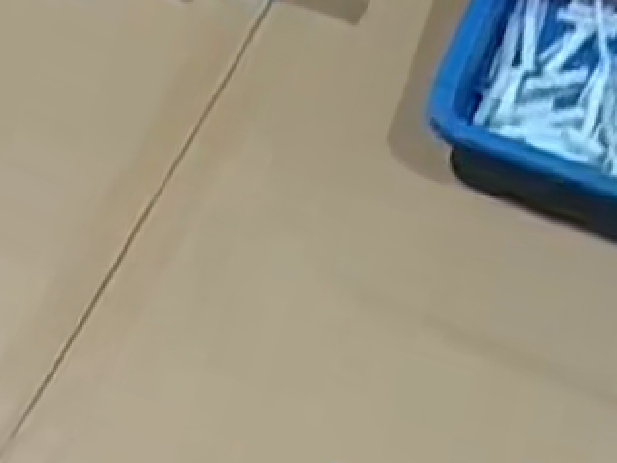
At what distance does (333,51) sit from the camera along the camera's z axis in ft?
2.06

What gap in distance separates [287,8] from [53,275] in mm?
187

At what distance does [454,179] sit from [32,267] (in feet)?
0.68

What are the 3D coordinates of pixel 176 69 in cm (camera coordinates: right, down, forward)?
(-6.7, -8.3, 62.9)

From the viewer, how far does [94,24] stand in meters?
0.64

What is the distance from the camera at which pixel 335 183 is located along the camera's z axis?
0.61m

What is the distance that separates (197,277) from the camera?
589 mm

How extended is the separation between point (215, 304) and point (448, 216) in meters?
0.12

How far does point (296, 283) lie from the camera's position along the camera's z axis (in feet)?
2.03

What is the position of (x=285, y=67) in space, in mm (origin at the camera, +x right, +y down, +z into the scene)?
(-12, -82, 625)

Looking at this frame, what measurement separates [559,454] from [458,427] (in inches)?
1.95

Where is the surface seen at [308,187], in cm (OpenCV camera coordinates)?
(0.0, -2.1, 61.1)

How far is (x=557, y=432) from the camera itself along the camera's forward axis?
0.63 meters

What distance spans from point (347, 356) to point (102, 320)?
134 millimetres

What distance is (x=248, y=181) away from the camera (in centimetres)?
60.0

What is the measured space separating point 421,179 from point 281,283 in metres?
0.09

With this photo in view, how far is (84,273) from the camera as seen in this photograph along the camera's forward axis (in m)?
0.56

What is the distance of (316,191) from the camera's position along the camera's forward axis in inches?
24.08
